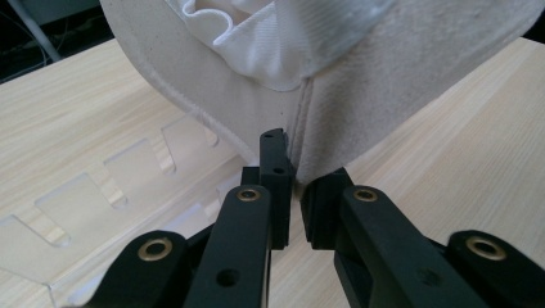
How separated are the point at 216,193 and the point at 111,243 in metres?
0.082

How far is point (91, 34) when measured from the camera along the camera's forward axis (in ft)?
4.910

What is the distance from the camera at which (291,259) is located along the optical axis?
0.189 m

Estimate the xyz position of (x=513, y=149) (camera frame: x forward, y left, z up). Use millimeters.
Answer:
(237, -206, 4)

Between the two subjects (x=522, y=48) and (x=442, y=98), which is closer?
(x=442, y=98)

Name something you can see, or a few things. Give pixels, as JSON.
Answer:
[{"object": "clear plastic sheet", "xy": [97, 193]}, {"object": "white inner fabric", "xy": [257, 39]}]

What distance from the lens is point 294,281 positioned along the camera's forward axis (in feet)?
0.591

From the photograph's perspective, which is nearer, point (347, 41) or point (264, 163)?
point (347, 41)

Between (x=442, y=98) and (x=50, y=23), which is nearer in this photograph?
(x=442, y=98)

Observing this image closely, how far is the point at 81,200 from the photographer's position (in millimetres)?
167

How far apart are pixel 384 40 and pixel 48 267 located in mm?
229

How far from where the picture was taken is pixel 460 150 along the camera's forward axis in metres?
0.239

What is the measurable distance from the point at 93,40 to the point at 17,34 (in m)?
0.313

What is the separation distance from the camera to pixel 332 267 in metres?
0.184

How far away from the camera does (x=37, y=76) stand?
335 mm

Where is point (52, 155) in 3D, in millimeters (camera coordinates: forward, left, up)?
(256, 204, -2)

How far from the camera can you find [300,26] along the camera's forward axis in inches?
2.96

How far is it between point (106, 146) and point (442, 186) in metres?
0.295
